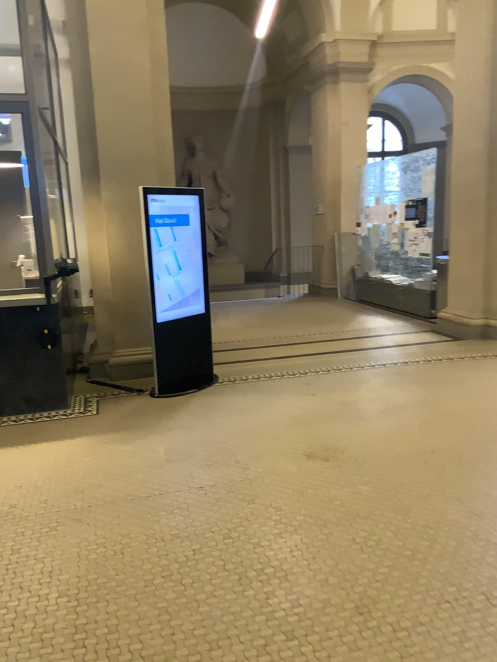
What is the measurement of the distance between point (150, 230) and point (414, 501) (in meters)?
2.97

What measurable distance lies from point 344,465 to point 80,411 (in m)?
2.26

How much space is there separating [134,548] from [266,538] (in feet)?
2.05

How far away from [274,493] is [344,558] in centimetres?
68

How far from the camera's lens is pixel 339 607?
7.00 ft

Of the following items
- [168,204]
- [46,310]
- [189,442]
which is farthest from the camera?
[168,204]

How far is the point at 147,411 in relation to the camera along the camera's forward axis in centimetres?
445

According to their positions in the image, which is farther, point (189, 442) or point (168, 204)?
point (168, 204)

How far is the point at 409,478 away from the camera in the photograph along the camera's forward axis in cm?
314

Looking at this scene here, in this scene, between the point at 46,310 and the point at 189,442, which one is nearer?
the point at 189,442

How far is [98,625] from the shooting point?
6.86 ft

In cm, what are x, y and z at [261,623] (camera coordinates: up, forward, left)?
(-113, 207, -5)

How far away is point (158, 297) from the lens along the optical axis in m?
4.76

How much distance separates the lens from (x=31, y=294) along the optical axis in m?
4.39

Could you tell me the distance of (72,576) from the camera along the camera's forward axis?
239 cm

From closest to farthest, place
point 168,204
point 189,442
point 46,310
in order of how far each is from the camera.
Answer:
1. point 189,442
2. point 46,310
3. point 168,204

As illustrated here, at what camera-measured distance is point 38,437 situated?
396 centimetres

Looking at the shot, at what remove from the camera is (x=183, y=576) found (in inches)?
92.9

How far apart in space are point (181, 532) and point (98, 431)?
5.17ft

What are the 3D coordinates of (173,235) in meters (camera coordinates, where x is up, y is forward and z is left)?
(0.79, 4.90, 0.66)

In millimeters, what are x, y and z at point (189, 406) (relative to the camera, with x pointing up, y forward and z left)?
(-684, 4551, 486)

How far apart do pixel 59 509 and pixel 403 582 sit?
1798 millimetres
